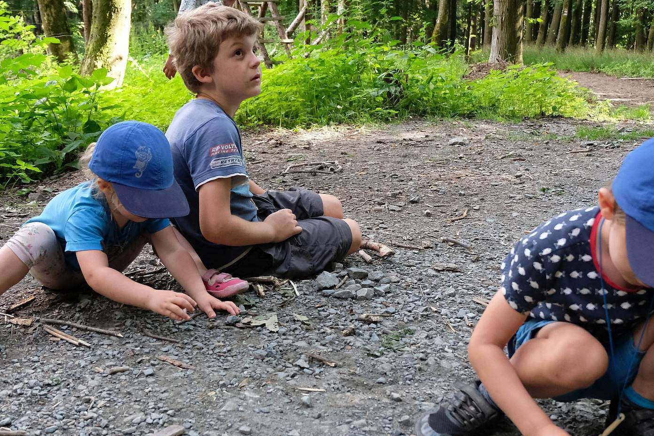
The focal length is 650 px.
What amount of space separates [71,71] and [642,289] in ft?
17.3

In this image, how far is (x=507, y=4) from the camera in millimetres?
10787

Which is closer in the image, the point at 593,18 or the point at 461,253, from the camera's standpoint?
the point at 461,253

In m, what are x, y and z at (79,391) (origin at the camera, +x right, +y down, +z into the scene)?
(-0.84, 0.59, 2.22)

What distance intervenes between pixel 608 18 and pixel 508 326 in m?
25.0

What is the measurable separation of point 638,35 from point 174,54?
26.4 m

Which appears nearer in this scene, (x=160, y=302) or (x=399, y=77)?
(x=160, y=302)

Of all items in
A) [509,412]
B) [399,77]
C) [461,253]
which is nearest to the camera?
[509,412]

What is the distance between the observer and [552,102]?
25.1ft

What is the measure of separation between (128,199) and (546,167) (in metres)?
3.63

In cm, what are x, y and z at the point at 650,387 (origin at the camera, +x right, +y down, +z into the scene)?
(89, 46, 175)

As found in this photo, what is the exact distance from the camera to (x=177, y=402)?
217cm

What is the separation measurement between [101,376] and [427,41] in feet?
36.6

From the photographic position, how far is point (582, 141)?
5989 mm

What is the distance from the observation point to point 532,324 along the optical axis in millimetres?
1837

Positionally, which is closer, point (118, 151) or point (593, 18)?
point (118, 151)

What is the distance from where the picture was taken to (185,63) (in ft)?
9.59

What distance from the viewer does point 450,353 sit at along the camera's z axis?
250cm

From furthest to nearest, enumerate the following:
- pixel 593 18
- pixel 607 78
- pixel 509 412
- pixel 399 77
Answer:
pixel 593 18, pixel 607 78, pixel 399 77, pixel 509 412

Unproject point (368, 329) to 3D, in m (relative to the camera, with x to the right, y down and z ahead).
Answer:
(0.17, 0.46, 2.69)

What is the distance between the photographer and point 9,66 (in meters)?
5.18

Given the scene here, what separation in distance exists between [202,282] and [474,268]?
1391mm

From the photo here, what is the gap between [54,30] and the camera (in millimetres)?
10837
